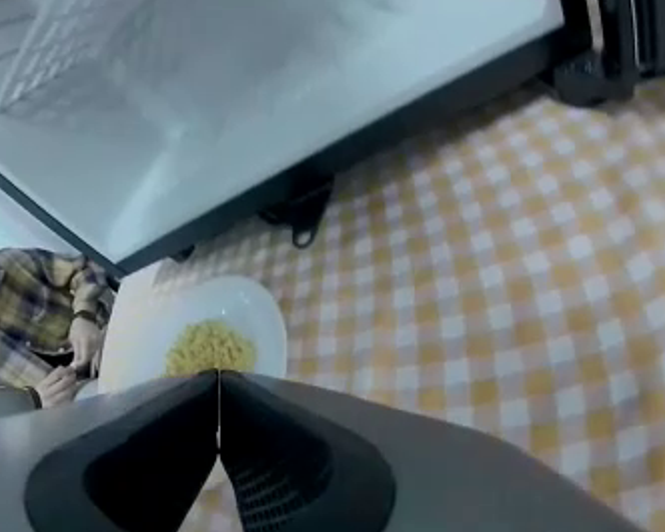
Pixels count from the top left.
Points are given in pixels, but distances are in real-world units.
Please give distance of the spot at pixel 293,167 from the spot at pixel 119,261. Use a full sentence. The estimated distance from the spot at pixel 119,261 to the spot at pixel 293,167 is 18.7 cm.
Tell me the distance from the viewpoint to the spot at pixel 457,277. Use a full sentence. The camera depth at the spot at pixel 457,277 is 15.2 cm.
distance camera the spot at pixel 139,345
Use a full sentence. The spot at pixel 139,345 appears at a camera distance of 24.7 cm.
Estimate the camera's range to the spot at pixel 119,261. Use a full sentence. The spot at pixel 119,261 appears at a camera distance of 22.9 cm.
